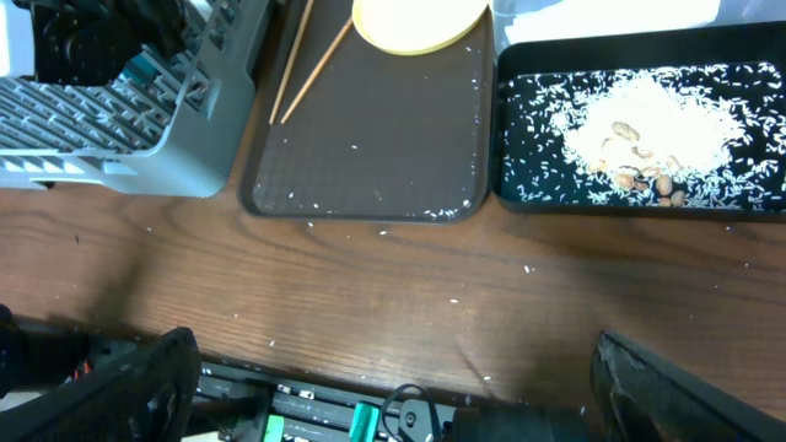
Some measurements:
Robot self-check: advance 0.2 metres in gripper direction; still short of the black tray @ (397, 106)? Reply YES or NO. Answer: YES
how far left or right do the fingers have to go to be in line with the black tray @ (397, 106)
[metres] Answer: Approximately 0.006 metres to the right.
